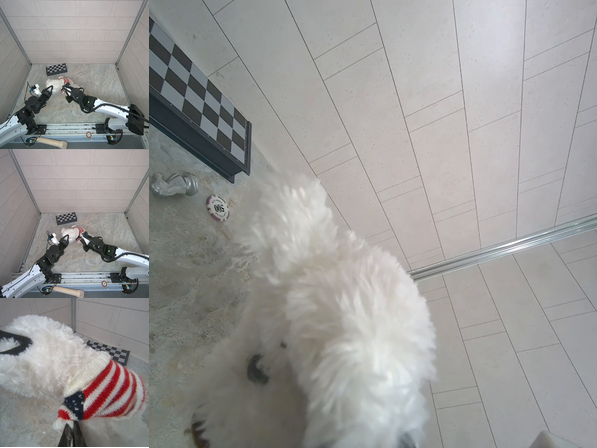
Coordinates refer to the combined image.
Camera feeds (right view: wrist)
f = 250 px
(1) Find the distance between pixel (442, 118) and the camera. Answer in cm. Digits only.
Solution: 59.9
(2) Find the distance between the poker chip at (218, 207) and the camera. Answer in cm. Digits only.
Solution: 39.1
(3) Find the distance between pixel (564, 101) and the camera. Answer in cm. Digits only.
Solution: 59.3
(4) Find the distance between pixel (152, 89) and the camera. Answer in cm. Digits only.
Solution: 30.9
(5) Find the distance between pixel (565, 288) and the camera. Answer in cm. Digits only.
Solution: 78.1
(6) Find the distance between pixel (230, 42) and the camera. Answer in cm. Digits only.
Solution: 46.3
